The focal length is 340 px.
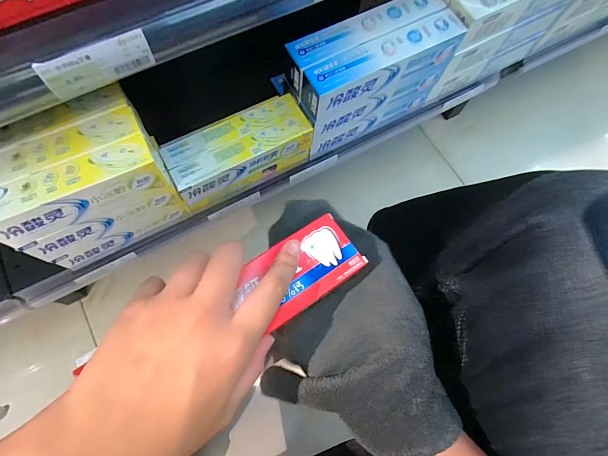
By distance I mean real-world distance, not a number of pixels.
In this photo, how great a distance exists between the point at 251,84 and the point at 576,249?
0.486 m

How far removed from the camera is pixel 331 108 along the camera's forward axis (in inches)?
17.92

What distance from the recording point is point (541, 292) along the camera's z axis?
0.208 m

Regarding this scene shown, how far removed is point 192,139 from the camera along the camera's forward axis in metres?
0.459

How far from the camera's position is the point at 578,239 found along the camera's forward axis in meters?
0.195

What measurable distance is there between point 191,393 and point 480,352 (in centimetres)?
19.7

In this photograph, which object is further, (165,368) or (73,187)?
(73,187)

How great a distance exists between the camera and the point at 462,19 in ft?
1.521

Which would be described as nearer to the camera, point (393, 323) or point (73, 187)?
point (393, 323)

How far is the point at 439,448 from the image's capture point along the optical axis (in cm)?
21.2

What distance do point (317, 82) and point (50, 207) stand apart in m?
0.330

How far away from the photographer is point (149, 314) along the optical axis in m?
0.173

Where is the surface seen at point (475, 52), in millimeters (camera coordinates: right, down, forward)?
(258, -264, 536)

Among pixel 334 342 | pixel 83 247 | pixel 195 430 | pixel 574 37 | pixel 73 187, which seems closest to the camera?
pixel 195 430

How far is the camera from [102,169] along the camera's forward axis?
0.351m

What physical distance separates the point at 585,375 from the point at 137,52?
40.1cm

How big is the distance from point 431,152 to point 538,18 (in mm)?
298

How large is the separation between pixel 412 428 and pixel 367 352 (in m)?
0.052

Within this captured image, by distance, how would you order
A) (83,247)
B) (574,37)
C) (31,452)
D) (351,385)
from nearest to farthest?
(31,452)
(351,385)
(83,247)
(574,37)

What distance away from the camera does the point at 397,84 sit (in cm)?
49.4

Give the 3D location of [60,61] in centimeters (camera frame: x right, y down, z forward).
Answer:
(-19.7, -13.5, 27.4)

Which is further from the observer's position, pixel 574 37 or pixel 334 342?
pixel 574 37

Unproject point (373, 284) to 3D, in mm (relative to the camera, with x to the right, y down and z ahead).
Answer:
(51, 42, 252)
